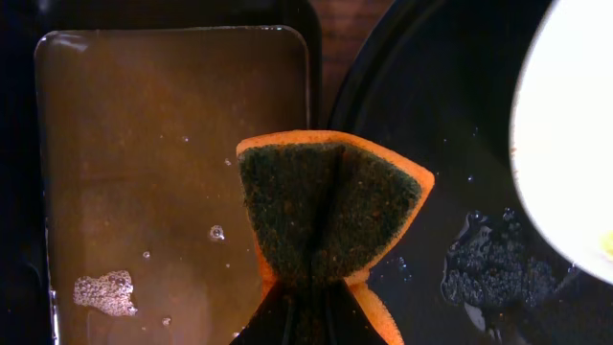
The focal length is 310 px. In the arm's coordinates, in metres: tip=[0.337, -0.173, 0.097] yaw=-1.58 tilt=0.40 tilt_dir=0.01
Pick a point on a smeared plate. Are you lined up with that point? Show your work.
Smeared plate: at (560, 147)
Where the gripper would land: (306, 283)
Gap right in the picture ≈ 0.156 m
Gap up in the picture ≈ 0.046 m
Picture right, in the arm's axes = (cos(yaw), sin(yaw)) = (cos(-1.58), sin(-1.58)) = (-0.009, -1.000)
Picture up, in the arm's axes = (-sin(yaw), cos(yaw)) = (1.000, -0.009)
Move = gap right × picture right + gap up × picture up = 0.156 × (-0.009, -1.000) + 0.046 × (1.000, -0.009) = (0.045, -0.156) m
Goal = tip + move = (0.337, -0.173) + (0.045, -0.156) = (0.382, -0.329) m
Length of the move = √(0.045² + (-0.156)²) = 0.162 m
Lined up (within 0.02 m)? 0.162 ≥ 0.02, so no
